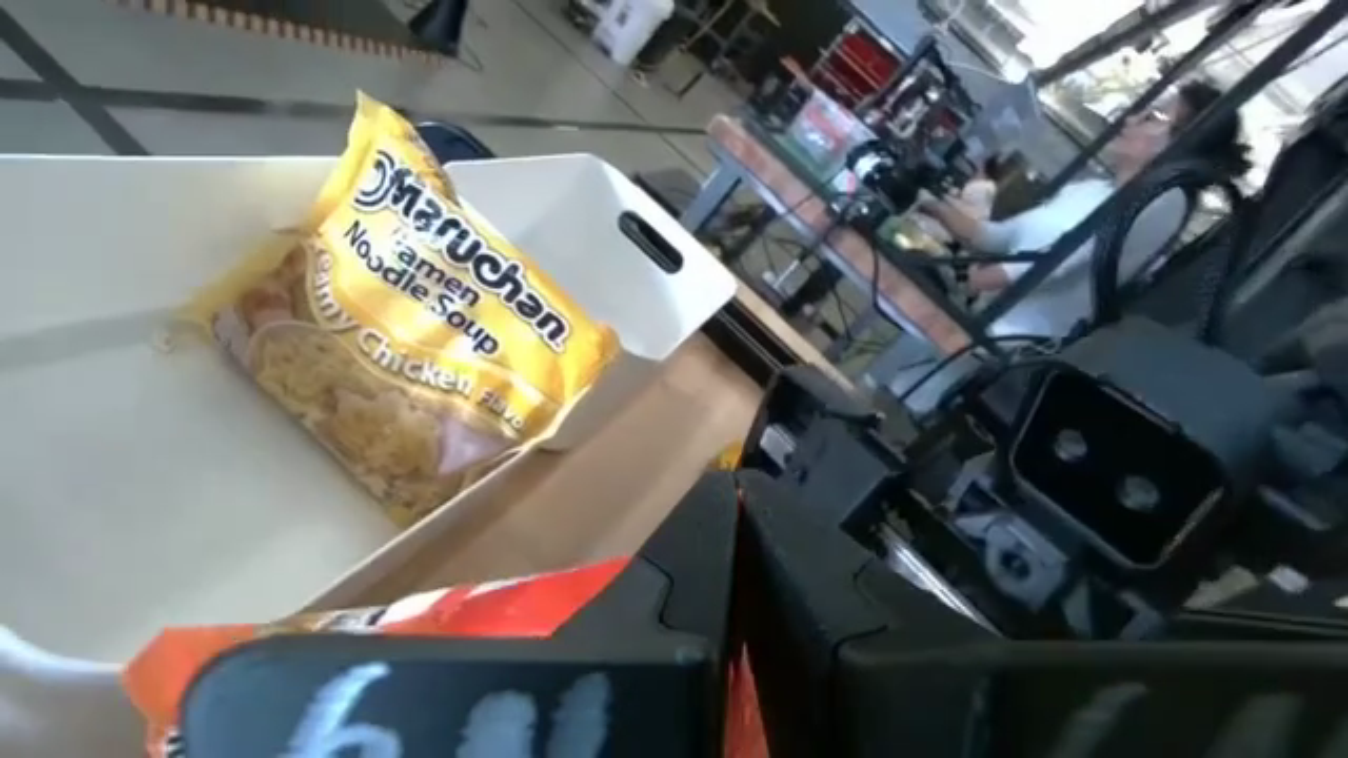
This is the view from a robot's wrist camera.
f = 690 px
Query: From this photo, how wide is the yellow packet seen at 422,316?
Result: Probably around 4.3 inches.
